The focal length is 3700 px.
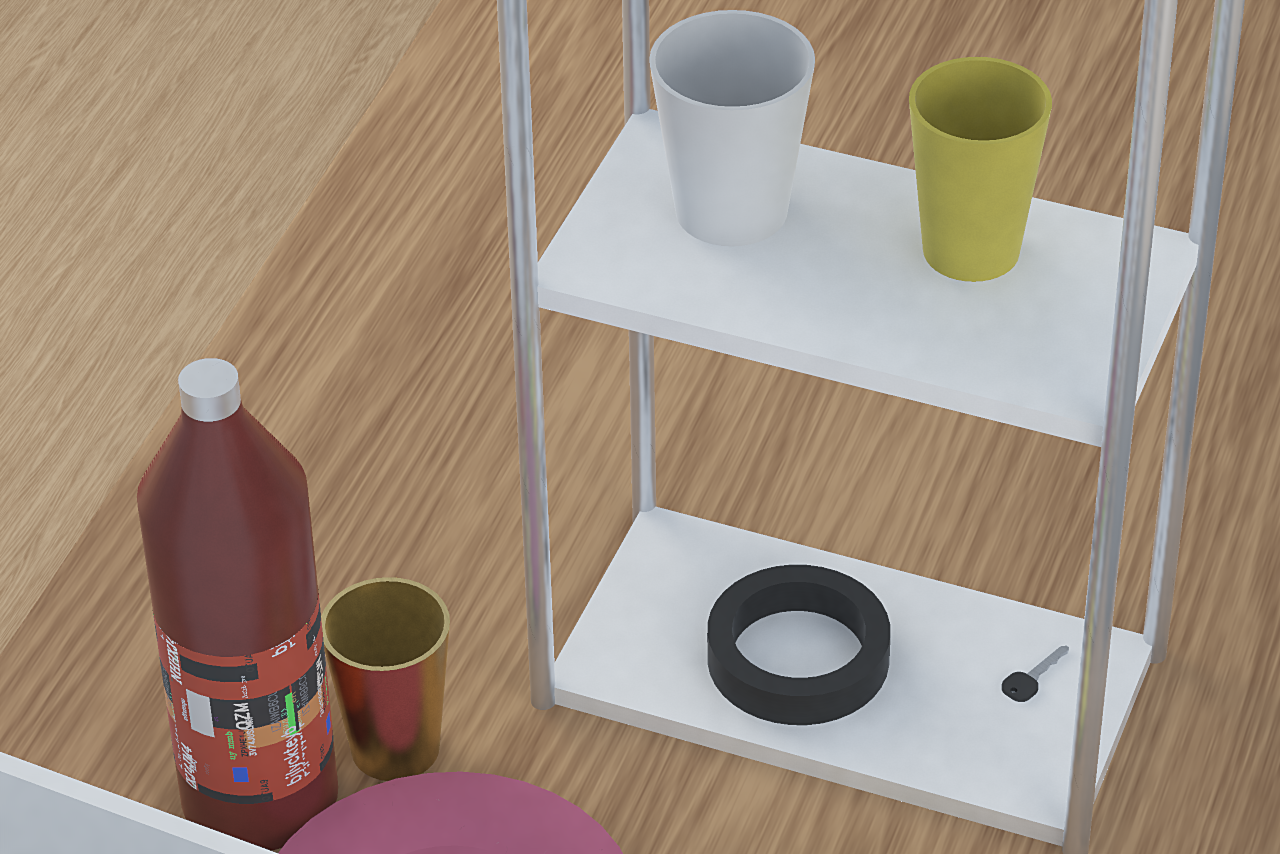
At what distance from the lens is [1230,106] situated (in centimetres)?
186.1

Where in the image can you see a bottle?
(237, 617)

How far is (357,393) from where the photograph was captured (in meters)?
2.31

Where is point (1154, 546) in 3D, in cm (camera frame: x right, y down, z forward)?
(28.8, 6.7, 207.5)

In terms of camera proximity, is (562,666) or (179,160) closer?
(562,666)

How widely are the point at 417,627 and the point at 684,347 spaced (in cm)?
35.6

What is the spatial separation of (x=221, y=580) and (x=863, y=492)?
49.4 centimetres

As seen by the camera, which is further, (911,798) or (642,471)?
(642,471)

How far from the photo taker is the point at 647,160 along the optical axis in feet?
6.49

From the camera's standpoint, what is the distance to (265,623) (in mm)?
1921

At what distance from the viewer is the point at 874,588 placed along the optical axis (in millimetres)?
2160

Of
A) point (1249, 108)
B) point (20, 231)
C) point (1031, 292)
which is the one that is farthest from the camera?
point (20, 231)

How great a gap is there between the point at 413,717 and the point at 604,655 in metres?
0.14

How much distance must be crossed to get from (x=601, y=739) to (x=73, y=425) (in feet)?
4.81

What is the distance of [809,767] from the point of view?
6.783 feet

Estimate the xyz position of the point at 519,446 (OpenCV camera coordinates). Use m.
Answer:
(-0.064, 0.010, 1.977)

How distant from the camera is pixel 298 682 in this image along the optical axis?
196.5 centimetres

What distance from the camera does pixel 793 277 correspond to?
1.91 metres
